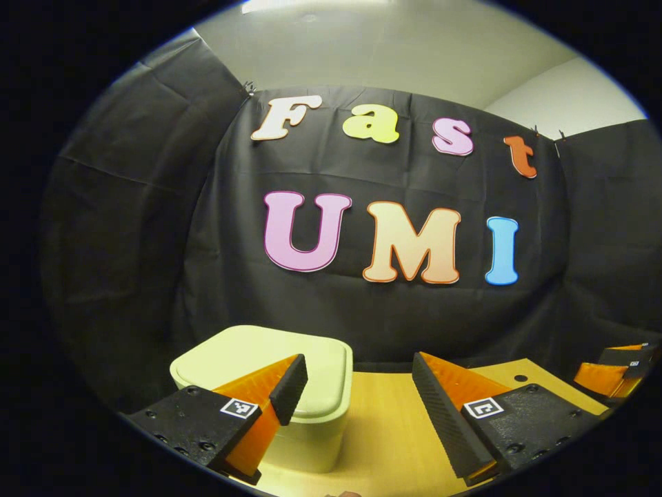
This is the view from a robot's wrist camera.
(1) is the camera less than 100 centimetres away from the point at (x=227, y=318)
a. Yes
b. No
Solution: a
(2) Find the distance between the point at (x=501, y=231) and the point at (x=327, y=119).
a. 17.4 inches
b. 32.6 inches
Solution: b
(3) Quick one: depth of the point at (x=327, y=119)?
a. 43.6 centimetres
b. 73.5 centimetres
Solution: b
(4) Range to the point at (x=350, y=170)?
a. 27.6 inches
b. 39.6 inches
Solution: a
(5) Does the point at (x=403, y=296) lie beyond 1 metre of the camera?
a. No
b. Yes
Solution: a
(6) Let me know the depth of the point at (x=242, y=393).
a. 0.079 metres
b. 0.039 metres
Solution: a
